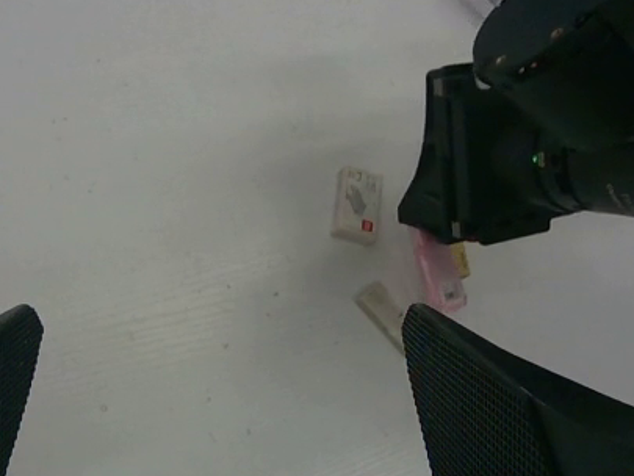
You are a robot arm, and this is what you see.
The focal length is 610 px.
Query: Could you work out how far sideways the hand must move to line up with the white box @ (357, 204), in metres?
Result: 0.089 to the right
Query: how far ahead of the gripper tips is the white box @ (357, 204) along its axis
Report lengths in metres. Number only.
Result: 0.235
